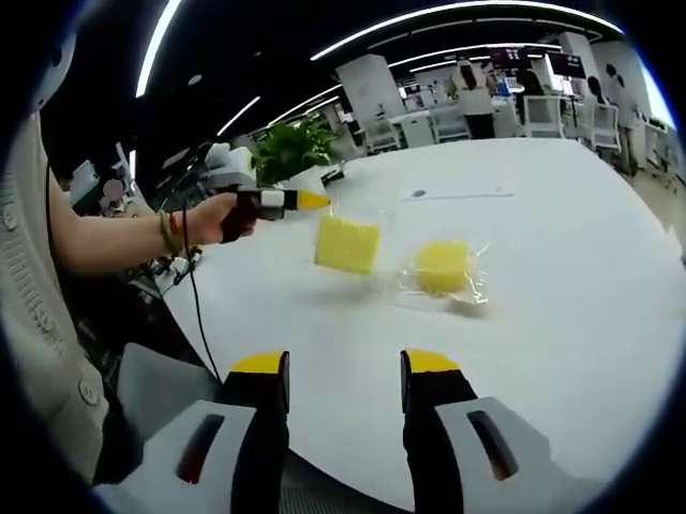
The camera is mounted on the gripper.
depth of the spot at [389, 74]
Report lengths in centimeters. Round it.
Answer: approximately 414 cm
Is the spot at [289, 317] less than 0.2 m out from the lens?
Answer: no
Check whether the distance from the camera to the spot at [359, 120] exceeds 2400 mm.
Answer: yes
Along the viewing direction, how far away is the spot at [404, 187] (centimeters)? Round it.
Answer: approximately 64 cm
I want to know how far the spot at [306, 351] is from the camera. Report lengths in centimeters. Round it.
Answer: approximately 30 cm
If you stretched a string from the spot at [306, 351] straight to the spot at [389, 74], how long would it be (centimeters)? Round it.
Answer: approximately 602 cm
